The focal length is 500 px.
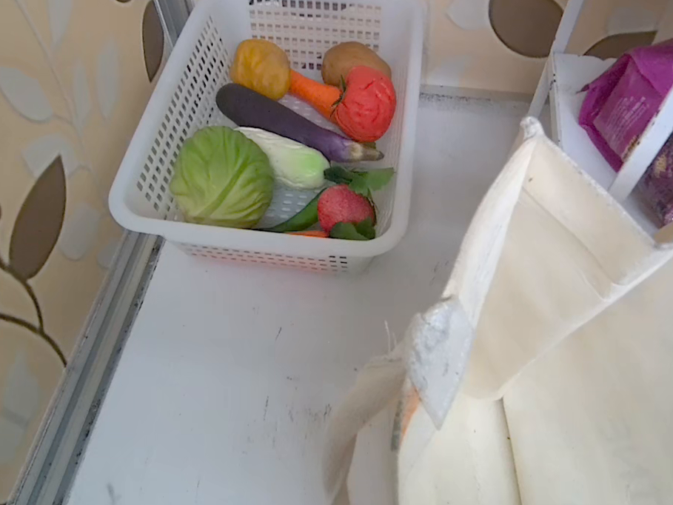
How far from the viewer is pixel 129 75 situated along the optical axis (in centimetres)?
57.6

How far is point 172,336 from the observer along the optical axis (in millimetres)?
481

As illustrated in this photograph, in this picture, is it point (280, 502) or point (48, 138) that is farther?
point (48, 138)

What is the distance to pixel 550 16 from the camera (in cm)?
58.5

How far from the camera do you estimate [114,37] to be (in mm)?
540

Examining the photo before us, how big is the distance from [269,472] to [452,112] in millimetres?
452

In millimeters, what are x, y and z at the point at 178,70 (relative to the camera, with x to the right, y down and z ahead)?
(-166, -178, 526)

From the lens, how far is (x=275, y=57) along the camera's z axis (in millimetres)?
589

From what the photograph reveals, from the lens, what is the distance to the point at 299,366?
0.463 m

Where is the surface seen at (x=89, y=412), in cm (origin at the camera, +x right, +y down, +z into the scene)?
(-23.3, 14.2, 46.8)

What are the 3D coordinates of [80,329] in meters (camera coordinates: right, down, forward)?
(-0.271, 0.076, 0.528)

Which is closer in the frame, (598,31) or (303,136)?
(303,136)

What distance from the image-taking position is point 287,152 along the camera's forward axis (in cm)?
52.9

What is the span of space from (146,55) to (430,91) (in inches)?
14.12

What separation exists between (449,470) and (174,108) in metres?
0.422

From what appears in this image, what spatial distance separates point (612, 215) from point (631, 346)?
13.4 cm

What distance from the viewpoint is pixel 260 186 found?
483mm

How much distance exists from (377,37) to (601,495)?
0.507 meters

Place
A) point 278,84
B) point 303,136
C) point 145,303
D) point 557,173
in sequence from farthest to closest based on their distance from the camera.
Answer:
point 278,84 > point 303,136 > point 145,303 > point 557,173

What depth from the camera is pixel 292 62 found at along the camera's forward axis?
2.122 feet

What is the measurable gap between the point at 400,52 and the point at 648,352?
16.76 inches

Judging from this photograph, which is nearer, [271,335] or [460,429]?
[460,429]

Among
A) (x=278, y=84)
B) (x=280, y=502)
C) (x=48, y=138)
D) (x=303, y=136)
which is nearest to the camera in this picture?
(x=280, y=502)
